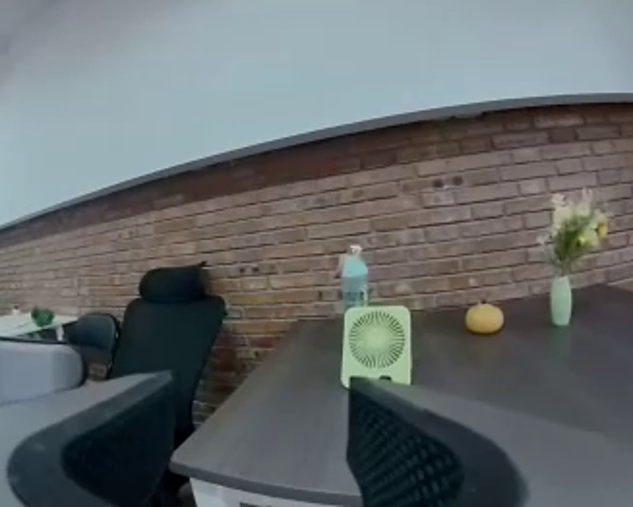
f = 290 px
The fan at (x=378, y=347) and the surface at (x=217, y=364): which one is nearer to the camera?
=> fan at (x=378, y=347)
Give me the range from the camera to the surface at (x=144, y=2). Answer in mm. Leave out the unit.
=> 1041
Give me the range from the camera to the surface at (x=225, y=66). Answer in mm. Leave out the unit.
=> 989
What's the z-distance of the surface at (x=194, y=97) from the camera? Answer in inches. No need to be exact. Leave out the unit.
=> 40
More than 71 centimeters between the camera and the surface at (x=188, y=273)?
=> Yes
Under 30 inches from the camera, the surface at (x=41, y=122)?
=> No
